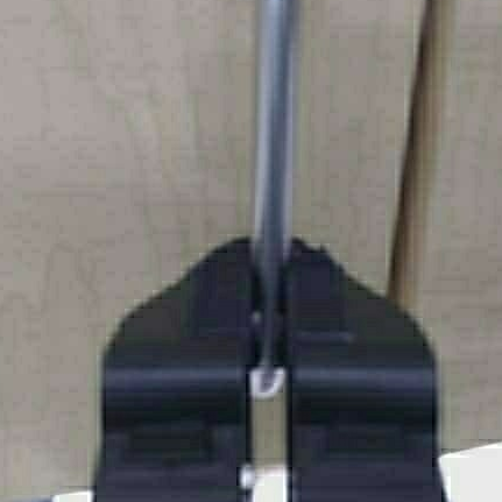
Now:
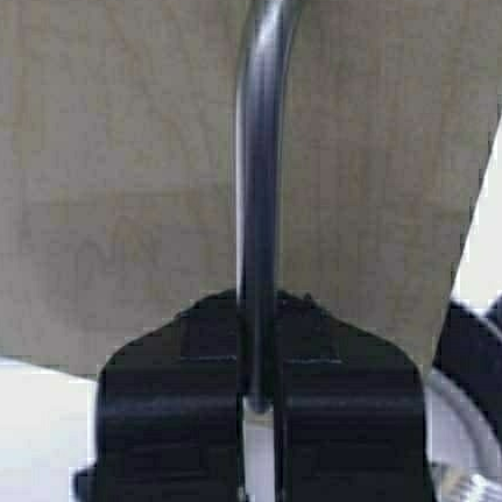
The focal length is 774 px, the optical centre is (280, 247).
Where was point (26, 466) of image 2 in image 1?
out of view
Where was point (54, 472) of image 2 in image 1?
out of view
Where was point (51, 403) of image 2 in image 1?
out of view
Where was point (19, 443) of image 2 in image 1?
out of view
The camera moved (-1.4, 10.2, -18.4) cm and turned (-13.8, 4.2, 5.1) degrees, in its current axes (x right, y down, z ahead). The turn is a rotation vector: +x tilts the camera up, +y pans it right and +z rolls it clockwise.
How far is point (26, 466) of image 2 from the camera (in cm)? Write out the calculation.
Same point in image 1: out of view, so can't triangulate
Depth by eye ≈ 60.0 cm
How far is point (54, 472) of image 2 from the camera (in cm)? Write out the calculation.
Same point in image 1: out of view, so can't triangulate
Depth by eye ≈ 59.6 cm
